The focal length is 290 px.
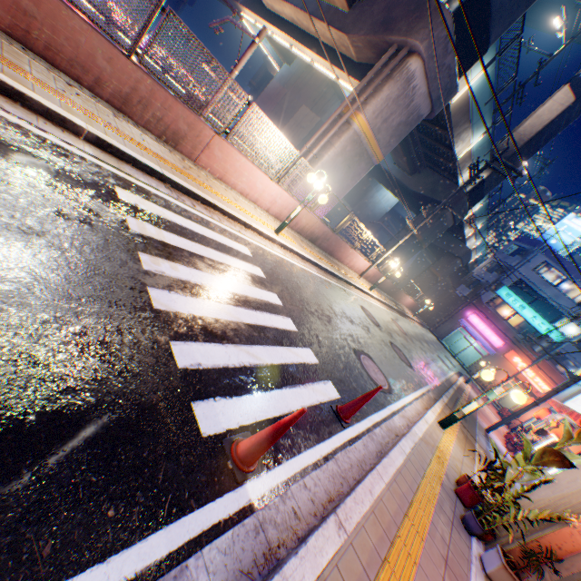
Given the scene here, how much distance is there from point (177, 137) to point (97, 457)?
752 cm

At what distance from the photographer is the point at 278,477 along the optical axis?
295cm

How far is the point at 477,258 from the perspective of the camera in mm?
40031

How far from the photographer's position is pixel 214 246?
5781 mm

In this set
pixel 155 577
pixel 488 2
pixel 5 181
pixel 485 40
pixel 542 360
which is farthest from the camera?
pixel 542 360

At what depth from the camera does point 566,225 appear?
3388 centimetres

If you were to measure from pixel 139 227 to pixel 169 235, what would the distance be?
543 millimetres

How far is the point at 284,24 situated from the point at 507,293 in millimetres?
35009

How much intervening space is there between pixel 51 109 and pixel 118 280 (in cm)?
329

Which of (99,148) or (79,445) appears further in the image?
(99,148)

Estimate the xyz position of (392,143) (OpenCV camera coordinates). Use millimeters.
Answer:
(4831, -6936, 13742)

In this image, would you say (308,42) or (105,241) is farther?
(308,42)

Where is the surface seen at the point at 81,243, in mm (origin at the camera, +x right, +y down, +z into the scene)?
(-2290, -512, 3180)

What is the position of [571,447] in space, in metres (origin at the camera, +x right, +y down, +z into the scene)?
(12.66, 7.06, 13.09)

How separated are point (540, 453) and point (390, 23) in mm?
14514

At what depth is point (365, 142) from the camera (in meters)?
12.9

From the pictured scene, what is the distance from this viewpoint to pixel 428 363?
16422 mm

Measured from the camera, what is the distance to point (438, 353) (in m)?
25.0

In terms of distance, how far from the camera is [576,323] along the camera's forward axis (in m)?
30.7

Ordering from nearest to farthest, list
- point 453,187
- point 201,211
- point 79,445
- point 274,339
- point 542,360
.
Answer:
point 79,445, point 274,339, point 201,211, point 453,187, point 542,360

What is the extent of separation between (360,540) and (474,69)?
18.7 metres

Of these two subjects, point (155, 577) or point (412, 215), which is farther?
point (412, 215)

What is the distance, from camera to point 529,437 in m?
13.8
